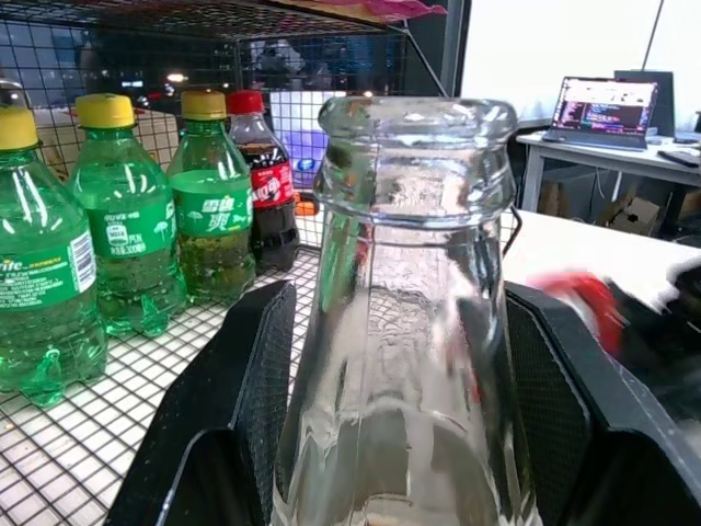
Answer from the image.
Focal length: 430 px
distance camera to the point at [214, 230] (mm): 326
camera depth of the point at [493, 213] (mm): 78
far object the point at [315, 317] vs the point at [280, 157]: point at [280, 157]
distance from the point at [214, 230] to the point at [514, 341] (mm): 279
